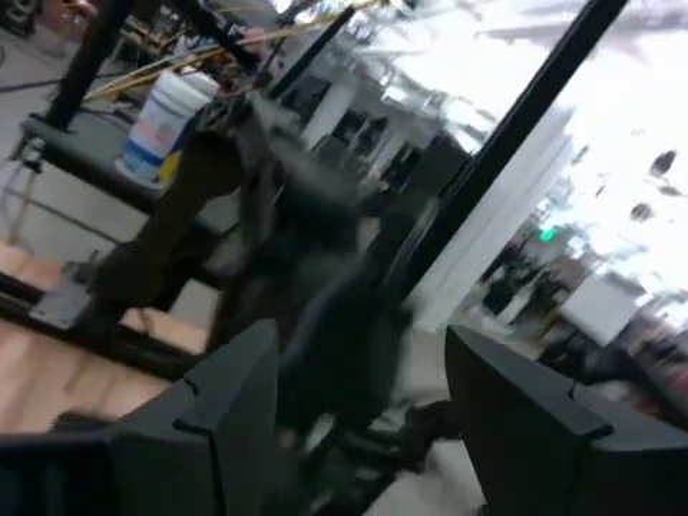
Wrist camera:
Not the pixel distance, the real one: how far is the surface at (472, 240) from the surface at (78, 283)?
Around 3933 mm.
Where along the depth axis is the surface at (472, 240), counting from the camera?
4313 mm.
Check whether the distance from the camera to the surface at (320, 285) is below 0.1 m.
No.
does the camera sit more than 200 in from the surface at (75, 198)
No.
